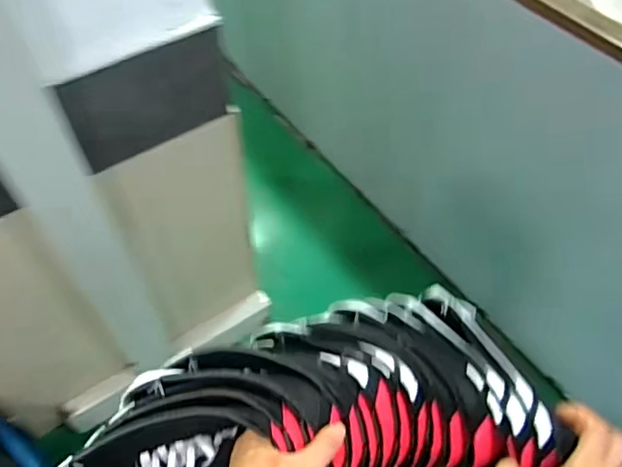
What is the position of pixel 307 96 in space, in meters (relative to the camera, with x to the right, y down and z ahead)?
(-0.012, -0.470, 1.827)

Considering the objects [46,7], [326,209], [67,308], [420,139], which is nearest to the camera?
[46,7]

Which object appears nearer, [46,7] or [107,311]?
[46,7]

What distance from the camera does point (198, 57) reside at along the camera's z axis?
0.86m

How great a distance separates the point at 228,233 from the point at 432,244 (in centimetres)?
70.8

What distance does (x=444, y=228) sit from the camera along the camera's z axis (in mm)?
1636

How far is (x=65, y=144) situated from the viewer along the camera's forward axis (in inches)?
30.28

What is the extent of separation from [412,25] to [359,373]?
1077 millimetres

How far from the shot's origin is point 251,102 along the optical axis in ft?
6.77

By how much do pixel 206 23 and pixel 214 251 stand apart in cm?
58.3

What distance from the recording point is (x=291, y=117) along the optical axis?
1946 millimetres

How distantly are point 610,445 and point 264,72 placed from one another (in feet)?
5.71

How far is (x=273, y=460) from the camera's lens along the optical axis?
0.41 m

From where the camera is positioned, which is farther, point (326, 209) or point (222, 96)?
point (326, 209)

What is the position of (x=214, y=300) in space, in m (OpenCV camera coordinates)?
(-0.252, 0.173, 1.376)

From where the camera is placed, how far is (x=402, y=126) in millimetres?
1546

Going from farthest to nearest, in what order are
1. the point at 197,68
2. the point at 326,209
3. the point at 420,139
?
the point at 326,209, the point at 420,139, the point at 197,68

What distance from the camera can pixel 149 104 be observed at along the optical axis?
0.85m

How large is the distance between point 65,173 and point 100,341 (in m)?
0.49

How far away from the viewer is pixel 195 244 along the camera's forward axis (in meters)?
1.22

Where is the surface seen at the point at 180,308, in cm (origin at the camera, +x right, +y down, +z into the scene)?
(-32.3, 18.4, 131.1)

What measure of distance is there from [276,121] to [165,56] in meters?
1.20

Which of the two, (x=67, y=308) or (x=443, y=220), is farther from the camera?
(x=443, y=220)
